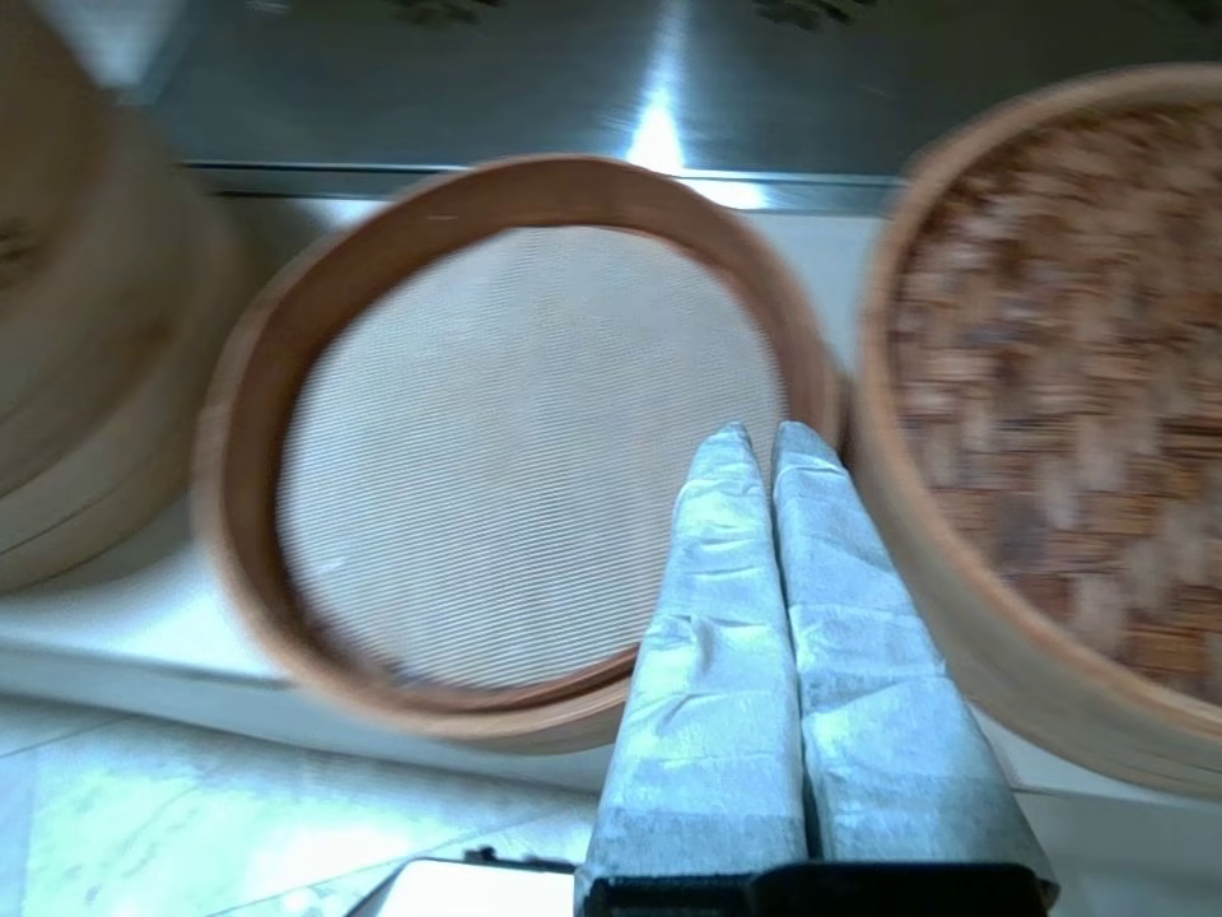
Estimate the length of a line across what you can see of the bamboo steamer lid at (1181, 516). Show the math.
Actual size ≈ 28.1 cm
Edge pixels: (1181, 65), (1181, 795)
Size in the image = 795 - 65 = 730 px
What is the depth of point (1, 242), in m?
0.316
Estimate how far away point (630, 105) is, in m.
0.517
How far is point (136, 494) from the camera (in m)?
0.412
